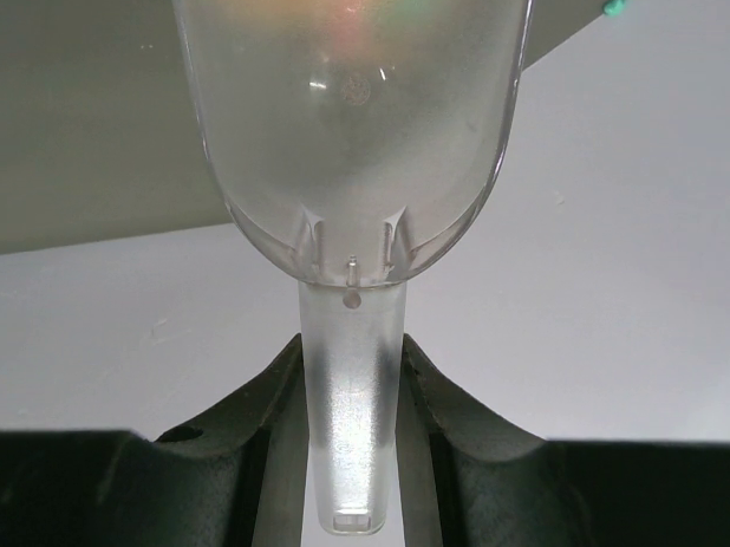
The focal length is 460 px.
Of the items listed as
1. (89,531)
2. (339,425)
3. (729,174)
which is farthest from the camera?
(729,174)

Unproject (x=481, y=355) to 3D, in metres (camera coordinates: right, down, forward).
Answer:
(0.179, 0.126, 0.712)

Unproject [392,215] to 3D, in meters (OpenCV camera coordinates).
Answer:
(0.006, -0.013, 0.106)

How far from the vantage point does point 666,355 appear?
0.540 m

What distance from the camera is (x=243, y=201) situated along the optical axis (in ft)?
0.345

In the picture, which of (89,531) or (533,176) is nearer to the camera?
(89,531)

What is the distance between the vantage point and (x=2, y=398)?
0.495m

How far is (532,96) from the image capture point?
23.41 inches

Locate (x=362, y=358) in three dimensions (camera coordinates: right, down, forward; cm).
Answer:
(-0.1, 2.2, 12.0)

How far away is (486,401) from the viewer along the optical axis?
2.357 ft

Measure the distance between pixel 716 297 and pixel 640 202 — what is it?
0.130 meters

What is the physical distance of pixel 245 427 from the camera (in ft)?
0.242

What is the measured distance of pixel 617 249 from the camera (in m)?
0.558

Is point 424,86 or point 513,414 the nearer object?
point 424,86

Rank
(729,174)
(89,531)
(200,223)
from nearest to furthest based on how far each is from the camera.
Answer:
(89,531) → (729,174) → (200,223)

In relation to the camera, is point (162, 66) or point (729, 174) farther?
point (729, 174)

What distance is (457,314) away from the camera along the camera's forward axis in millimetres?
728

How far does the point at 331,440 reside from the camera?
12.8 centimetres

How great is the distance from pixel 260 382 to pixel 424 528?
0.046m

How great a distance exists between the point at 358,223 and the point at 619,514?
82mm

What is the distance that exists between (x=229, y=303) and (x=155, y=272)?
0.117m

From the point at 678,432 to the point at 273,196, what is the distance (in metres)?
0.625

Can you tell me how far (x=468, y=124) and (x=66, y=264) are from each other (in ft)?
2.027
